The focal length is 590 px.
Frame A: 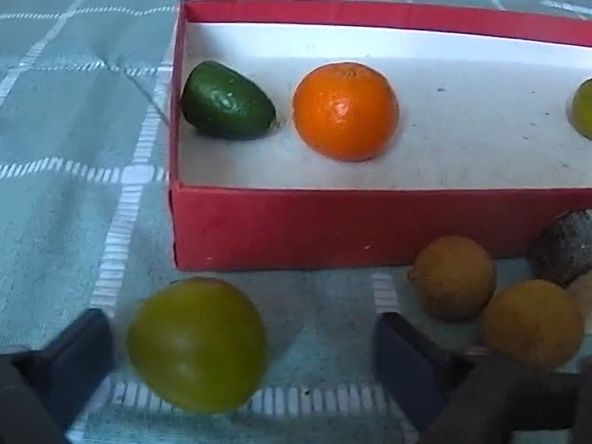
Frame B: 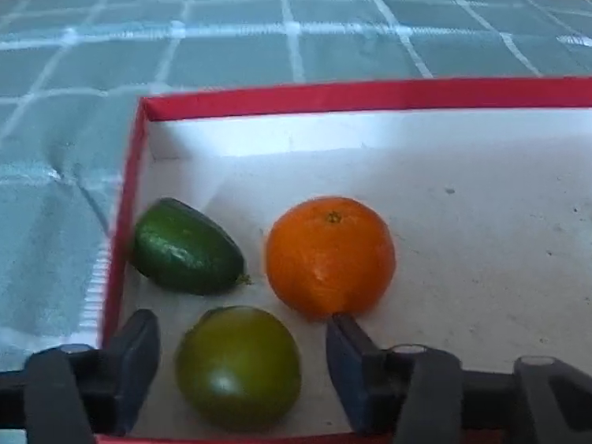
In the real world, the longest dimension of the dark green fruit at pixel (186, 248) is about 4.1 cm.
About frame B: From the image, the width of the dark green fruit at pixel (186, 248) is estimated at 2.9 cm.
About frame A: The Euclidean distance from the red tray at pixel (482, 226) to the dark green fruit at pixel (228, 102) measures 11.5 cm.
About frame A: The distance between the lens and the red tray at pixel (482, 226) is 18.3 cm.
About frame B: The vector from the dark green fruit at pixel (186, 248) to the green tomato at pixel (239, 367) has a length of 5.8 cm.
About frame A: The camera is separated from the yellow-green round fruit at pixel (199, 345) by 13.5 cm.
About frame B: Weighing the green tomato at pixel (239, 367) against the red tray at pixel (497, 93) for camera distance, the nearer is the green tomato.
